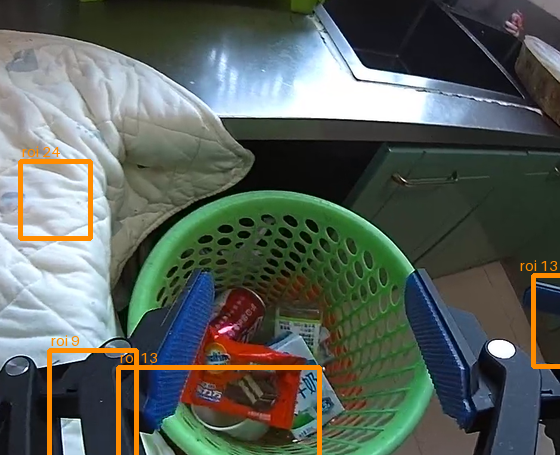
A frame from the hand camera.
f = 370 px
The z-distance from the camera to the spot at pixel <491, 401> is 6.8 centimetres.
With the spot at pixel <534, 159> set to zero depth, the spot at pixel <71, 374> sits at -49.0 centimetres.
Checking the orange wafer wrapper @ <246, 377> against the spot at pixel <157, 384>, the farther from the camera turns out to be the orange wafer wrapper @ <246, 377>.
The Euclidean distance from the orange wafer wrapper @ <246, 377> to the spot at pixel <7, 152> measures 28.0 centimetres.
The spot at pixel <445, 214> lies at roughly 64.7 centimetres from the camera.
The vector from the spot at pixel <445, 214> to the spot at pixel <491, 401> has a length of 64.1 centimetres.
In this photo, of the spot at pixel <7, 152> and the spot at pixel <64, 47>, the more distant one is the spot at pixel <64, 47>.
